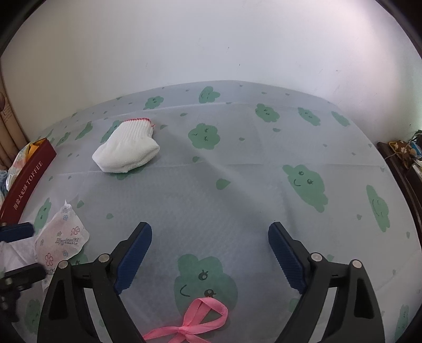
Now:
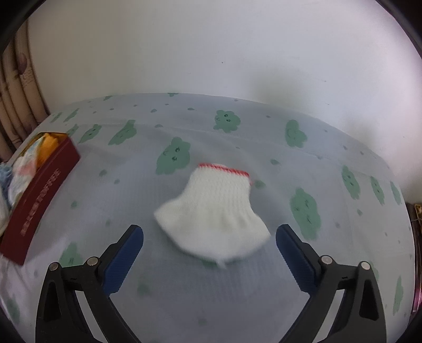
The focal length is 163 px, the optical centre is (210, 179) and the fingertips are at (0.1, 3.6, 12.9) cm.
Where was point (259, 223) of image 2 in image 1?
[148, 140]
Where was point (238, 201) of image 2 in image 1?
[135, 133]
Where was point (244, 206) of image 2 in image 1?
[140, 135]
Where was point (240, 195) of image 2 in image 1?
[137, 130]
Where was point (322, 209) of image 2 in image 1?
[224, 131]
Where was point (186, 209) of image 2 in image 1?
[105, 146]
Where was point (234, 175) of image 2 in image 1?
[135, 121]
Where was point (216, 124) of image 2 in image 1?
[145, 106]
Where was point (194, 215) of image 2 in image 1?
[108, 147]
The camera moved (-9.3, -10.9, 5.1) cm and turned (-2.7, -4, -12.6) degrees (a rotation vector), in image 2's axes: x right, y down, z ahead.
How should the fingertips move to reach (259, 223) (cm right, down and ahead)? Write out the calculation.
Match in image 1: (148, 140)
Lens distortion: small
With the camera's turn undone = (148, 140) rotated by (2.7, 4, 12.6) degrees = (171, 121)
Disparity in y = 121 - 223 = -102 px
Pixels from centre = 121 - 179 = -58 px
Depth = (focal length · move down - pixels from centre · move ahead) / disparity = (163 · (-10.9) - (-58) · 5.1) / (-102) = (-1776.7 - (-295.8)) / (-102) = -1480.9 / (-102) = 14.5 cm
Right of the camera ≈ 4.6 cm
Down from the camera ≈ 4.1 cm
From the fingertips = (right, down, depth) - fingertips = (4.6, 4.1, 14.5) - (0.1, 3.6, 12.9) = (4.5, 0.5, 1.6) cm
If I closed now, would that point be between the fingertips? maybe
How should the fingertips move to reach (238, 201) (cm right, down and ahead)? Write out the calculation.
Match in image 1: (135, 133)
Lens distortion: too large to triangulate
Estimated depth ≈ 14.6 cm
Right of the camera = (x - centre x) · depth / focal length = (238 - 210) · 14.6 / 163 = 2.5 cm
Down from the camera = (y - centre y) · depth / focal length = (201 - 179) · 14.6 / 163 = 2.0 cm
From the fingertips = (right, down, depth) - fingertips = (2.5, 2.0, 14.6) - (0.1, 3.6, 12.9) = (2.4, -1.6, 1.7) cm
If I closed now, would that point be between the fingertips? no
